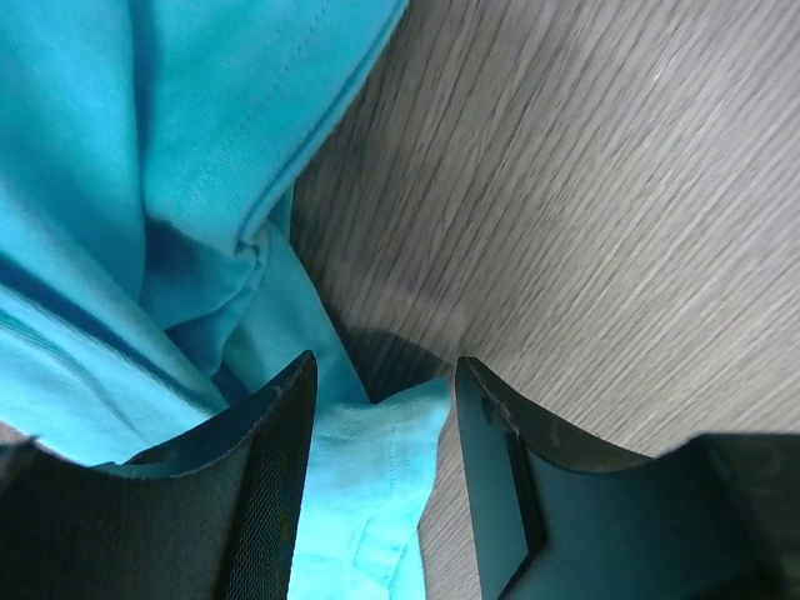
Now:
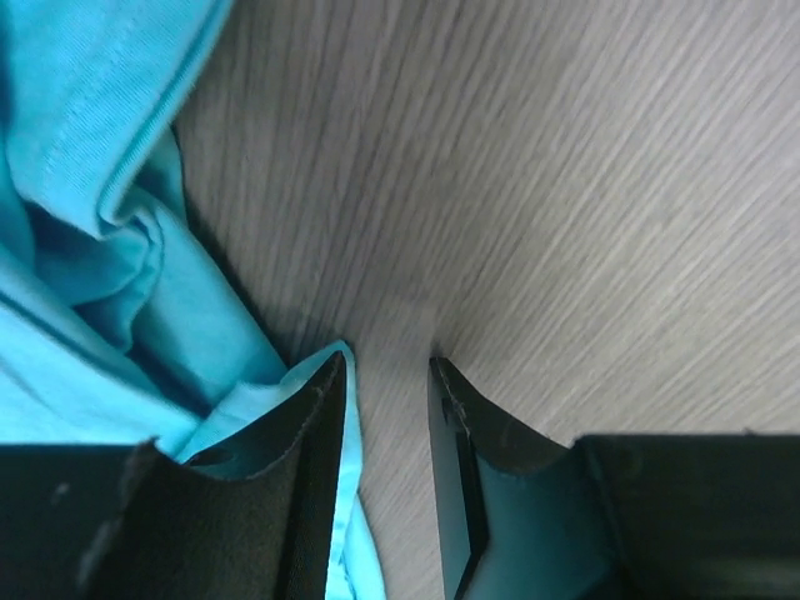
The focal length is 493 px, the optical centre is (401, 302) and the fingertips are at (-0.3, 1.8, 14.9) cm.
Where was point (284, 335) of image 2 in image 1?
[367, 356]
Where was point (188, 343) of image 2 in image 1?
[272, 364]
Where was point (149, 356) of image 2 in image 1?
[234, 379]
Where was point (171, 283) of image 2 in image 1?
[266, 303]
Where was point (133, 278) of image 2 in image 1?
[231, 298]
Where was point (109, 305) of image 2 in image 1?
[203, 326]
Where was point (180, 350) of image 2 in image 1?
[264, 372]
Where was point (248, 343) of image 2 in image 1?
[329, 364]
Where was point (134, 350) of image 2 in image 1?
[220, 373]
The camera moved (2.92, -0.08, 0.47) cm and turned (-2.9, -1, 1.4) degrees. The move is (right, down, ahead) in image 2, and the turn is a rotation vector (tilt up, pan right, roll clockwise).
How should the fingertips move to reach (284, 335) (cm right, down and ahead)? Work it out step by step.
In image 1: (367, 356)
Lens distortion: small
Without the rotation = (367, 356) rotated by (2.9, 1, -1.4) degrees = (377, 332)
Disparity in x = 377 - 284 = 93 px
Pixels from centre = 377 - 401 = -24 px
Depth = (focal length * move right - pixels from centre * move ahead) / disparity = (493 * 2.92 - (-24) * 0.47) / 93 = (1439.56 - (-11.28)) / 93 = 1450.84 / 93 = 15.6 cm
Right of the camera = (x - centre x) * depth / focal length = (284 - 401) * 15.6 / 493 = -3.7 cm
Down from the camera = (y - centre y) * depth / focal length = (335 - 302) * 15.6 / 493 = 1.0 cm
Offset = (right, down, depth) - fingertips = (-3.7, 1.0, 15.6) - (-0.3, 1.8, 14.9) = (-3.4, -0.8, 0.7) cm
Between the fingers? maybe
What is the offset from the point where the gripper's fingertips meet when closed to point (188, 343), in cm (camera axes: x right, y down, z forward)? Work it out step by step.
In image 1: (272, 364)
Lens distortion: small
Without the rotation = (272, 364) rotated by (2.9, 1, -1.4) degrees = (283, 342)
Disparity in x = 283 - 188 = 95 px
Pixels from centre = 283 - 401 = -118 px
Depth = (focal length * move right - pixels from centre * move ahead) / disparity = (493 * 2.92 - (-118) * 0.47) / 95 = (1439.56 - (-55.46)) / 95 = 1495.02 / 95 = 15.7 cm
Right of the camera = (x - centre x) * depth / focal length = (188 - 401) * 15.7 / 493 = -6.8 cm
Down from the camera = (y - centre y) * depth / focal length = (343 - 302) * 15.7 / 493 = 1.3 cm
Offset = (right, down, depth) - fingertips = (-6.8, 1.3, 15.7) - (-0.3, 1.8, 14.9) = (-6.5, -0.5, 0.8) cm
Between the fingers? no
